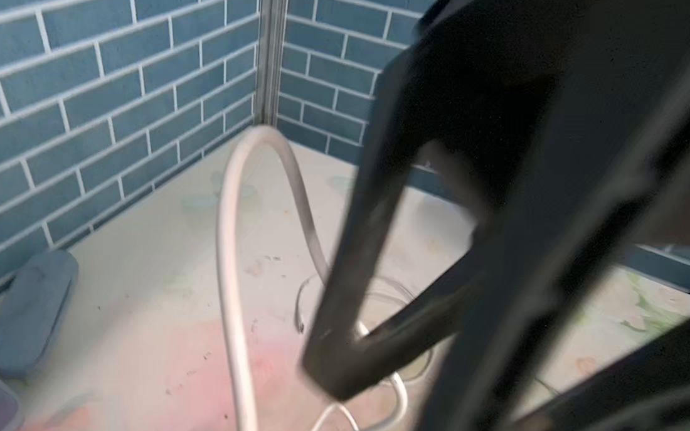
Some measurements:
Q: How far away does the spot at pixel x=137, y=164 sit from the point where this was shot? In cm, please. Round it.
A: Close to 56 cm.
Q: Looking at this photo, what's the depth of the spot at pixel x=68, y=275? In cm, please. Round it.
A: It's roughly 42 cm from the lens.
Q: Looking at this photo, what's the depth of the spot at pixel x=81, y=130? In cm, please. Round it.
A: About 46 cm from the camera.
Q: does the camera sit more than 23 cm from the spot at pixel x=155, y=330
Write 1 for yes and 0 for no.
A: 1
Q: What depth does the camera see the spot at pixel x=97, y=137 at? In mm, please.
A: Its depth is about 485 mm.
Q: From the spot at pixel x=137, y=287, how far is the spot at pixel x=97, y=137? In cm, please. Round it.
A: The distance is about 18 cm.
